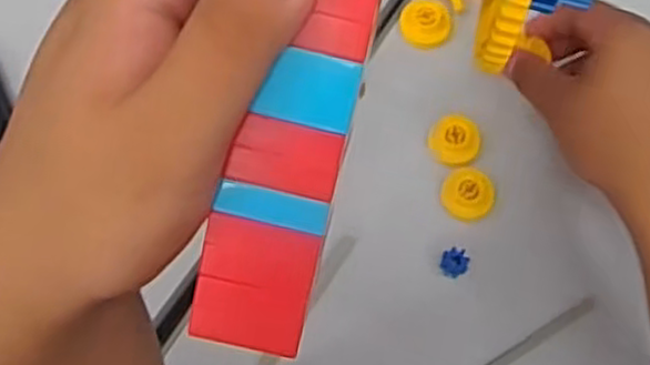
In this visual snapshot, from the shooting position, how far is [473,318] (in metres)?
0.48

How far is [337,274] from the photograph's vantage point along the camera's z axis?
48.7cm

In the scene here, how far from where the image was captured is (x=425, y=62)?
52.2 cm

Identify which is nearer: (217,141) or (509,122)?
(217,141)

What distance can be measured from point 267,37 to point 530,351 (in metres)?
0.33

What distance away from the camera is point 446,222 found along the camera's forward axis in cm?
49.1

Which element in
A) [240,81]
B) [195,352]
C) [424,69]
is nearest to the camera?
[240,81]

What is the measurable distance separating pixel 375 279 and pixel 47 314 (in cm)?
27.7

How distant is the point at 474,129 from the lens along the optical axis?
50.3 cm

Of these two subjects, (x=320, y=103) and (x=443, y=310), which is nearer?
(x=320, y=103)

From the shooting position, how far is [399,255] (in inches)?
19.22

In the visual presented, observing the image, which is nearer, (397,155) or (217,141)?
(217,141)

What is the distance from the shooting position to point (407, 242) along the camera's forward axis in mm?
490

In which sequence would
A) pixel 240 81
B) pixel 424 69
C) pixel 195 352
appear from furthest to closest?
pixel 424 69 → pixel 195 352 → pixel 240 81

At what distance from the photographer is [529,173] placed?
0.50 metres

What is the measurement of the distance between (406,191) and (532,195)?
79 millimetres

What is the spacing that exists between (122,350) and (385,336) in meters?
0.23

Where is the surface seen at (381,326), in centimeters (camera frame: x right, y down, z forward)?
(3.3, 8.6, 47.9)

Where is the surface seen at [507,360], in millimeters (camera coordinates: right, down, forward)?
(108, 105, 469)

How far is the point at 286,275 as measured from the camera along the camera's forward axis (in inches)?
8.83

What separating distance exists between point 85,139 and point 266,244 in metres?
0.05

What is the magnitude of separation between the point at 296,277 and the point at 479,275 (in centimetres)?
27.9

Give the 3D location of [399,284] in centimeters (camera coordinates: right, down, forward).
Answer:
(4.5, 6.1, 48.4)
